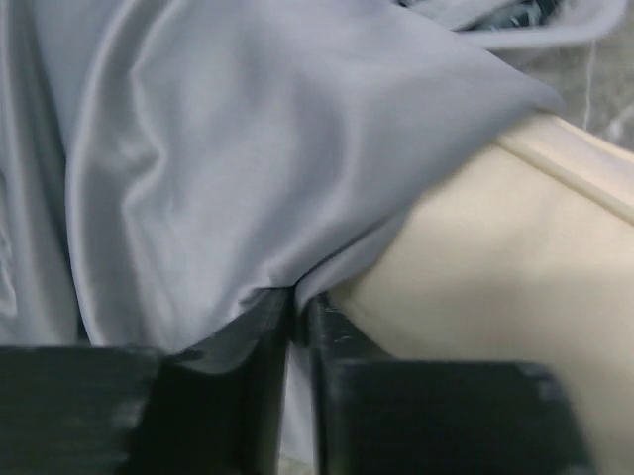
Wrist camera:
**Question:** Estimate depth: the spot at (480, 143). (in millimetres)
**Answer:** 114mm

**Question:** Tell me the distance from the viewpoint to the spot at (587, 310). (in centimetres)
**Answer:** 10.5cm

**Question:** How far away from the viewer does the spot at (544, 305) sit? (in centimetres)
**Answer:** 11.0cm

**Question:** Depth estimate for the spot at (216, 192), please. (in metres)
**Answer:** 0.150m

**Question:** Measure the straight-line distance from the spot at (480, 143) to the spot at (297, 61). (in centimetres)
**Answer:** 6.5cm

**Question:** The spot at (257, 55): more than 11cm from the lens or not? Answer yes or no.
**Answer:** yes

